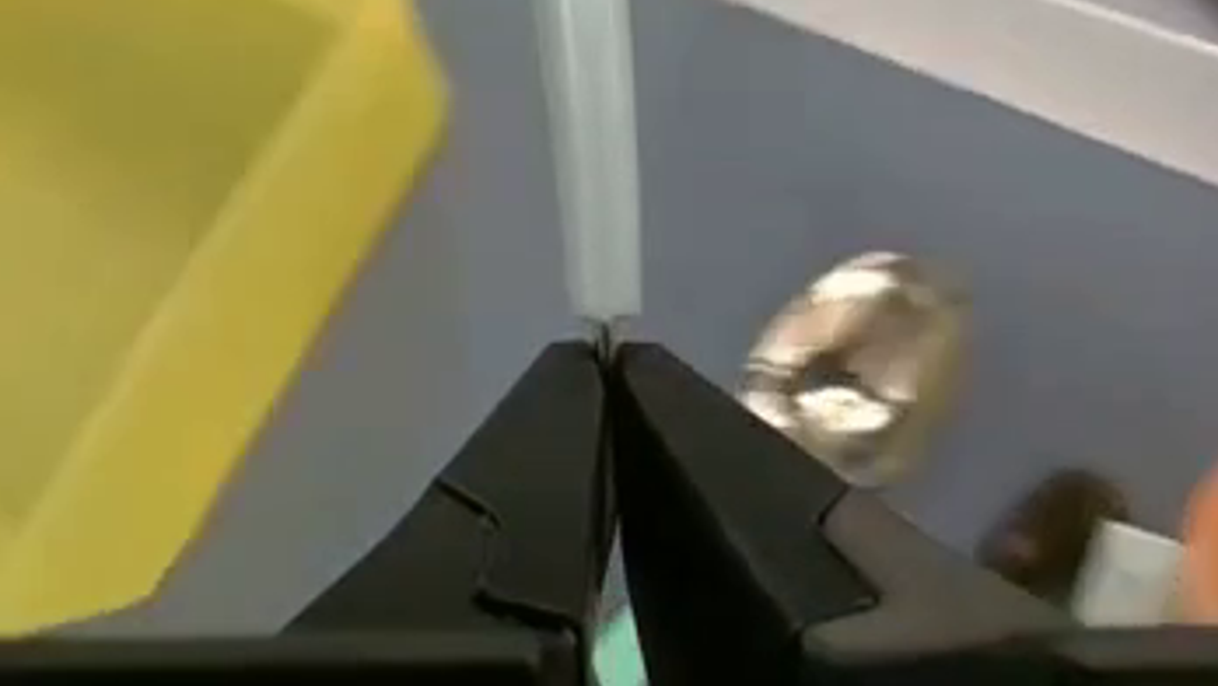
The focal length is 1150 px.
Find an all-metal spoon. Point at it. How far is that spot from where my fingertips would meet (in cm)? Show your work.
Where the fingertips would meet: pixel (636, 415), depth ≈ 10.9 cm
All-metal spoon: pixel (855, 355), depth ≈ 24.7 cm
Forward = object depth − fingertip depth = 24.7 − 10.9 = 13.8 cm
Right of the fingertips ≈ 6.1 cm
Down from the fingertips ≈ 1.1 cm
Distance = √(forward² + right² + down²) = √(13.8² + 6.1² + 1.1²) = 15.1 cm
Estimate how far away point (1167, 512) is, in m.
0.228
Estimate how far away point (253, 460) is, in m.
0.298
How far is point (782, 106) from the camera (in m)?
0.284
